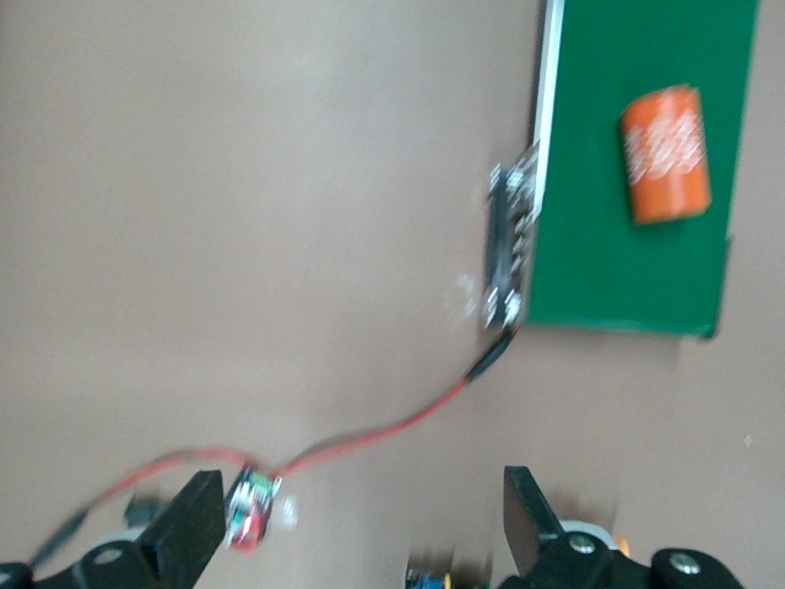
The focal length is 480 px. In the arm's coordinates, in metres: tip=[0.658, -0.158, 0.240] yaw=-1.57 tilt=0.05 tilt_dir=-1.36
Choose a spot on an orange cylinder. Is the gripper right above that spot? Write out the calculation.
Orange cylinder: pixel (664, 122)
Going straight down, the gripper lands at: (370, 350)
Gap right in the image ≈ 0.205 m
Gap up in the image ≈ 0.167 m
Image right, in the arm's axes = (cos(yaw), sin(yaw)) = (cos(-1.57), sin(-1.57)) = (0.001, -1.000)
Image up, in the arm's axes = (-sin(yaw), cos(yaw)) = (1.000, 0.001)
Move = gap right * image right + gap up * image up = 0.205 * (0.001, -1.000) + 0.167 * (1.000, 0.001) = (0.167, -0.205) m
Target = tip + move = (0.658, -0.158) + (0.167, -0.205) = (0.825, -0.363) m
Distance to move = sqrt(0.167^2 + (-0.205)^2) = 0.264 m
Lined up (within 0.02 m)? 0.264 >= 0.02, so no
